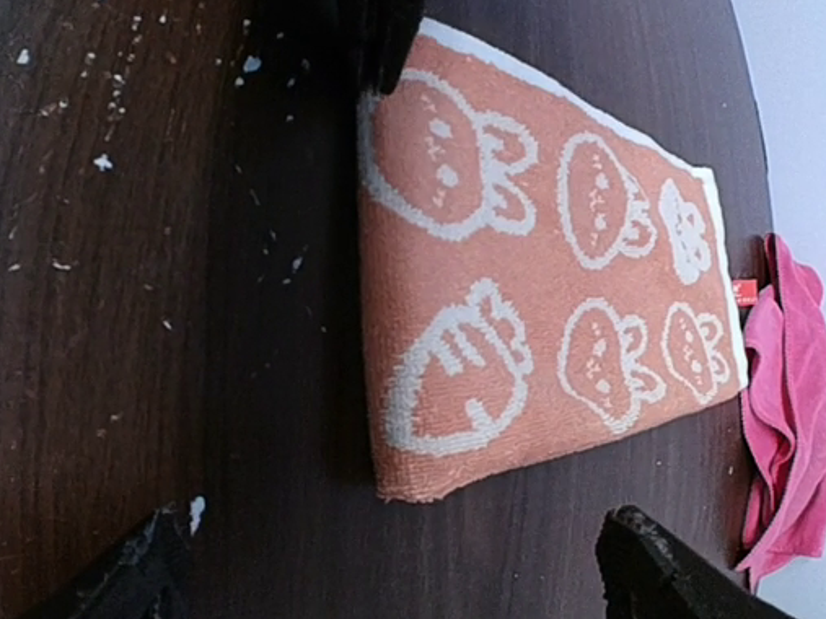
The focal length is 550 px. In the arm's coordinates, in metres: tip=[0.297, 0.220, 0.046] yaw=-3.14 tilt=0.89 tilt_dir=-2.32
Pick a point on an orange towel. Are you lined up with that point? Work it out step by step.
Orange towel: pixel (549, 310)
Where the gripper would land if lowered vertically: (296, 506)
Gap right in the picture: about 0.080 m
Gap up in the picture: about 0.049 m
Picture right, in the arm's axes = (cos(yaw), sin(yaw)) = (cos(-3.14), sin(-3.14)) = (-1.000, -0.002)
Picture up, in the arm's axes = (-sin(yaw), cos(yaw)) = (0.002, -1.000)
Move = gap right * picture right + gap up * picture up = 0.080 * (-1.000, -0.002) + 0.049 * (0.002, -1.000) = (-0.080, -0.049) m
Target = tip + move = (0.297, 0.220) + (-0.080, -0.049) = (0.217, 0.171) m
Length of the move = sqrt((-0.080)^2 + (-0.049)^2) = 0.094 m
Lined up (within 0.02 m)? 0.094 >= 0.02, so no
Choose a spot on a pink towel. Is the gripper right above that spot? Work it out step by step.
Pink towel: pixel (792, 399)
Where the gripper would land if lowered vertically: (296, 506)
Gap right in the picture: about 0.387 m
Gap up in the picture: about -0.018 m (as if seen from straight overhead; perspective puts the point's pixel above the landing spot)
Picture right, in the arm's axes = (cos(yaw), sin(yaw)) = (cos(-3.14), sin(-3.14)) = (-1.000, -0.002)
Picture up, in the arm's axes = (-sin(yaw), cos(yaw)) = (0.002, -1.000)
Move = gap right * picture right + gap up * picture up = 0.387 * (-1.000, -0.002) + (-0.018) * (0.002, -1.000) = (-0.387, 0.017) m
Target = tip + move = (0.297, 0.220) + (-0.387, 0.017) = (-0.090, 0.237) m
Length of the move = sqrt((-0.387)^2 + 0.017^2) = 0.387 m
Lined up (within 0.02 m)? 0.387 >= 0.02, so no
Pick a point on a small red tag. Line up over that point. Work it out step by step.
Small red tag: pixel (745, 287)
Where the gripper would land if lowered vertically: (296, 506)
Gap right in the picture: about 0.285 m
Gap up in the picture: about 0.065 m
Picture right, in the arm's axes = (cos(yaw), sin(yaw)) = (cos(-3.14), sin(-3.14)) = (-1.000, -0.002)
Picture up, in the arm's axes = (-sin(yaw), cos(yaw)) = (0.002, -1.000)
Move = gap right * picture right + gap up * picture up = 0.285 * (-1.000, -0.002) + 0.065 * (0.002, -1.000) = (-0.285, -0.066) m
Target = tip + move = (0.297, 0.220) + (-0.285, -0.066) = (0.012, 0.154) m
Length of the move = sqrt((-0.285)^2 + (-0.066)^2) = 0.293 m
Lined up to begin with (within 0.02 m)? 0.293 >= 0.02, so no
